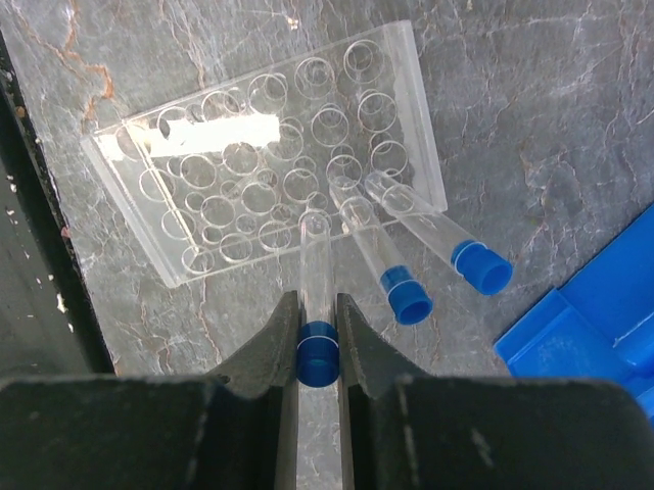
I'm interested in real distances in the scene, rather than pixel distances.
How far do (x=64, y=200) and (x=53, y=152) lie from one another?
0.025 meters

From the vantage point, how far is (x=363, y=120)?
0.184m

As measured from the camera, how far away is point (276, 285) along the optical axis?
0.753ft

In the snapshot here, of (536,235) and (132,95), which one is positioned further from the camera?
(536,235)

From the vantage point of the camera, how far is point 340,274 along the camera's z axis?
0.226 meters

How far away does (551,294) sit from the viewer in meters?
0.227

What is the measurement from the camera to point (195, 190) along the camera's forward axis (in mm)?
200

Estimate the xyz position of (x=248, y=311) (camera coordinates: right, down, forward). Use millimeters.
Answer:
(-45, 39, 238)

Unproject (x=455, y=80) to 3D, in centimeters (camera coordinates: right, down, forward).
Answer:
(5.8, -7.4, 17.7)

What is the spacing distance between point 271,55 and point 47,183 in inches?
5.20

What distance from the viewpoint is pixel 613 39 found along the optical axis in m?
0.170

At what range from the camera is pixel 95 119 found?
18.5 centimetres

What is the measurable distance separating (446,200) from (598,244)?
0.301 feet

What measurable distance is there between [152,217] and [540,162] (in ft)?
0.650

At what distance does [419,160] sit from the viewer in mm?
194

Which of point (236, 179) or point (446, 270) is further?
point (446, 270)

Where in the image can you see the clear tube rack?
(235, 153)

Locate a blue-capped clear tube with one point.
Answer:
(315, 265)
